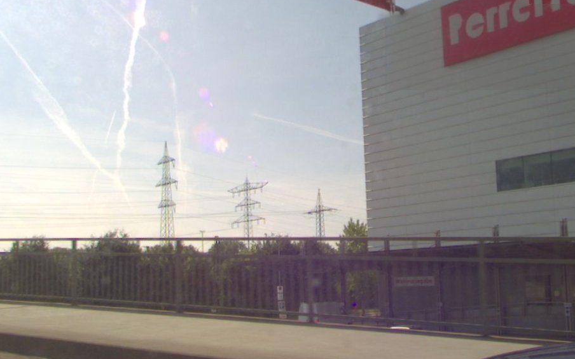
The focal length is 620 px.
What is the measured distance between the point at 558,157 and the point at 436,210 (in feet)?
35.5

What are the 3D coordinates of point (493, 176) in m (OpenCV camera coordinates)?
(16.51, -0.18, 49.89)

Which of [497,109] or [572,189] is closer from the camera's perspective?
[572,189]

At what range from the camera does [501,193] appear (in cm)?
4919

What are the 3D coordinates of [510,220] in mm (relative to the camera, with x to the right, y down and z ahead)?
(17471, 3108, 48502)

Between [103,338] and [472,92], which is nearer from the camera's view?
[103,338]

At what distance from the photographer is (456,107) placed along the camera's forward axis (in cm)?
5294

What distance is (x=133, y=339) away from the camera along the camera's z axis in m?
7.24

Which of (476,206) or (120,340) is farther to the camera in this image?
(476,206)

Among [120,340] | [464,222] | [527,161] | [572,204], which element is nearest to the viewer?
[120,340]

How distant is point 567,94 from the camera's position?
4630 centimetres

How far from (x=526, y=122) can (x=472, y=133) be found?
185 inches

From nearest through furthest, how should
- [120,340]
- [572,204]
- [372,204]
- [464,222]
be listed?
[120,340] → [572,204] → [464,222] → [372,204]

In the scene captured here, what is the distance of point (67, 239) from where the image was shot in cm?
1169

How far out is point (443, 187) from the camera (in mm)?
53037

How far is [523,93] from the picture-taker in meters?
48.7

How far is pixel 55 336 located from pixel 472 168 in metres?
47.6

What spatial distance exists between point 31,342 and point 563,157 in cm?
4625

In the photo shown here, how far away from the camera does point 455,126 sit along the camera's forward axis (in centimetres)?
5283

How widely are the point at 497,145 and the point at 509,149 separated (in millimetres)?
1104

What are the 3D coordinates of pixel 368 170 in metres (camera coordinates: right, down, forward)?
(7.71, -0.74, 59.12)

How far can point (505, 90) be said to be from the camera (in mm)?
49890

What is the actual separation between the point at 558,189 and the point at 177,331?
43836 mm
